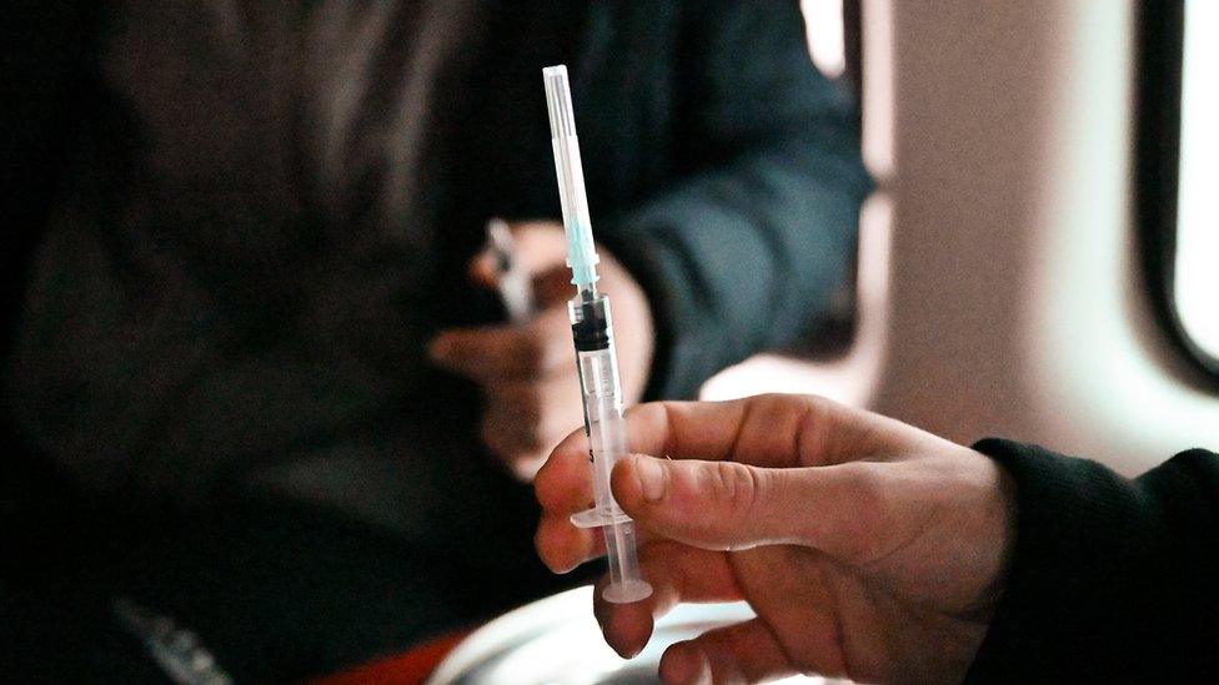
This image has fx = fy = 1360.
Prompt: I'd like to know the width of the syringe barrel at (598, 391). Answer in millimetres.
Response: 10

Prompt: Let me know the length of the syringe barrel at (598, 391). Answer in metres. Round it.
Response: 0.06

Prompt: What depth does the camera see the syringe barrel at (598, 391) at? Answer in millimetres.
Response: 352

